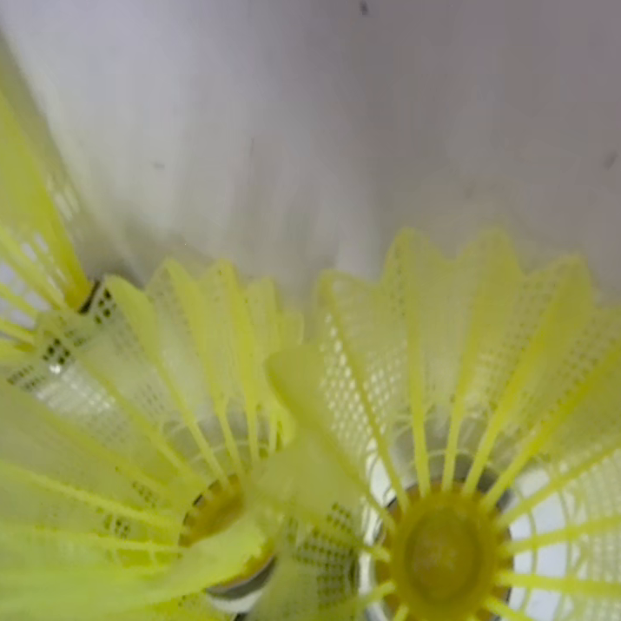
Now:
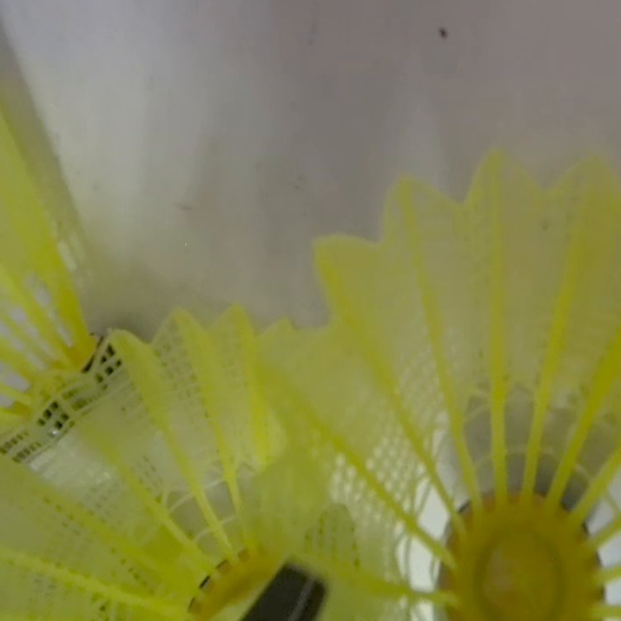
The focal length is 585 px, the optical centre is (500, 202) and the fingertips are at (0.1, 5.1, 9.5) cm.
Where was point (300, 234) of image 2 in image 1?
[258, 194]
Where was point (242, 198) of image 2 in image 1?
[208, 156]
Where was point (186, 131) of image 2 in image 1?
[152, 95]
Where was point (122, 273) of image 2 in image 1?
[113, 223]
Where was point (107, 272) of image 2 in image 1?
[98, 222]
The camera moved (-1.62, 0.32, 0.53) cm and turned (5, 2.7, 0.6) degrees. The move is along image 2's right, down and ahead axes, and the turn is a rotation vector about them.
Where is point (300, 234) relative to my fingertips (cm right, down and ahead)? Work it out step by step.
Same point in image 1: (258, 194)
Lens distortion: small
With the camera's turn undone = (258, 194) rotated by (-5, -2.7, -0.6) degrees = (224, 248)
Shift in x = 224 - 300 = -76 px
Pixels from centre = 224 - 500 = -276 px
Depth = (focal length * move right - pixels from centre * move ahead) / shift = (585 * (-1.62) - (-276) * 0.53) / (-76) = (-947.7 - (-146.28)) / (-76) = -801.42 / (-76) = 10.5 cm
Right of the camera = (x - centre x) * depth / focal length = (300 - 500) * 10.5 / 585 = -3.6 cm
Down from the camera = (y - centre y) * depth / focal length = (234 - 202) * 10.5 / 585 = 0.6 cm
Offset = (right, down, depth) - fingertips = (-3.6, 0.6, 10.5) - (0.1, 5.1, 9.5) = (-3.7, -4.5, 1.0) cm
Is that point where the fingertips would close? no
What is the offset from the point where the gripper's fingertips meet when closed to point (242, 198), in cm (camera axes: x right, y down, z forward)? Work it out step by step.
Same point in image 1: (208, 156)
Lens distortion: small
With the camera's turn undone = (208, 156) rotated by (-5, -2.7, -0.6) degrees = (173, 210)
Shift in x = 173 - 242 = -69 px
Pixels from centre = 173 - 500 = -327 px
Depth = (focal length * move right - pixels from centre * move ahead) / shift = (585 * (-1.62) - (-327) * 0.53) / (-69) = (-947.7 - (-173.31)) / (-69) = -774.39 / (-69) = 11.2 cm
Right of the camera = (x - centre x) * depth / focal length = (242 - 500) * 11.2 / 585 = -4.9 cm
Down from the camera = (y - centre y) * depth / focal length = (198 - 202) * 11.2 / 585 = -0.1 cm
Offset = (right, down, depth) - fingertips = (-4.9, -0.1, 11.2) - (0.1, 5.1, 9.5) = (-5.0, -5.2, 1.7) cm
Is that point where the fingertips would close? no
